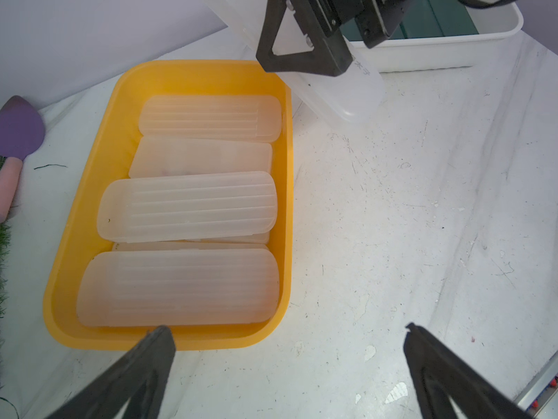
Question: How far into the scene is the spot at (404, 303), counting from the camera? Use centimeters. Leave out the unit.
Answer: 29.1

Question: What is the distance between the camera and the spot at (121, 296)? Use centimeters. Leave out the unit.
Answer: 26.7

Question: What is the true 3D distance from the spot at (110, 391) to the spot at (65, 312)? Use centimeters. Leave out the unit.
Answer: 25.8

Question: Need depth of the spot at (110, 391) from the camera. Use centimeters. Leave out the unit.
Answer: 6.7

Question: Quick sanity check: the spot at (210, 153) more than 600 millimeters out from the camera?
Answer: nope

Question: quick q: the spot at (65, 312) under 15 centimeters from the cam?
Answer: nope

